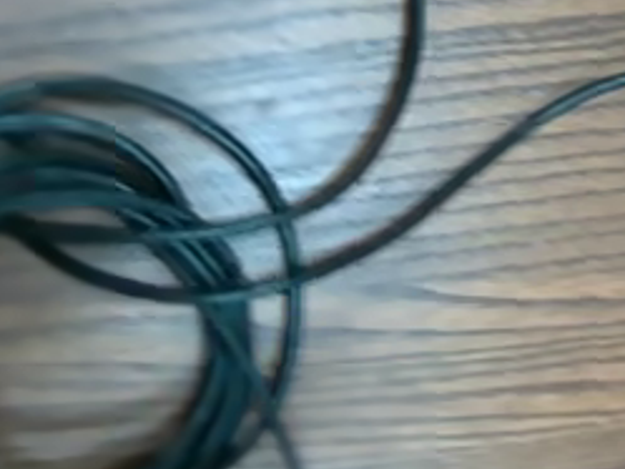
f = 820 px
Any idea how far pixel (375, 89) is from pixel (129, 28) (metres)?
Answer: 0.076 metres.
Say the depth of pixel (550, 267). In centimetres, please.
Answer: 28.1 centimetres.
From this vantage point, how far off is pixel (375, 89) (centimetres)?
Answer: 26.6 centimetres.
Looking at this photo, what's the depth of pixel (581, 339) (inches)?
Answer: 11.2 inches.
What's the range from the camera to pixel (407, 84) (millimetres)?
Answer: 267 millimetres.
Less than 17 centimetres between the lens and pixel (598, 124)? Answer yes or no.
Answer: No.
